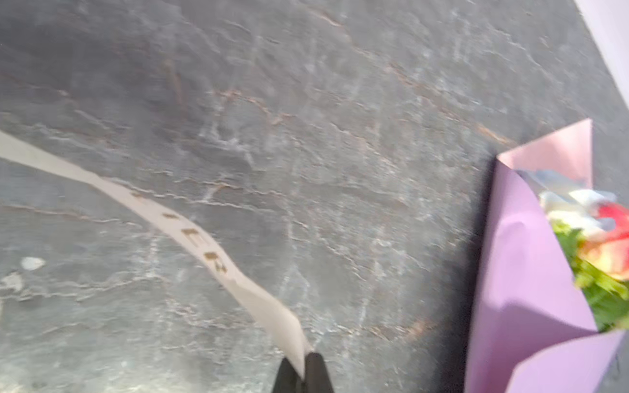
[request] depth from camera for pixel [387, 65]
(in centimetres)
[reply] Estimated at 23 cm.
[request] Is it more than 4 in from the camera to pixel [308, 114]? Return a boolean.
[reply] True
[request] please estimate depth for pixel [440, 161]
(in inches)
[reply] I'd say 11 in.
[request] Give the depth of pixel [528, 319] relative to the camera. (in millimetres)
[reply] Estimated at 285 mm.
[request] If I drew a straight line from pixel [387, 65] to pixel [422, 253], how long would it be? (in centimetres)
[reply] The distance is about 14 cm.
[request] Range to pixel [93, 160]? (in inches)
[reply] About 6 in.
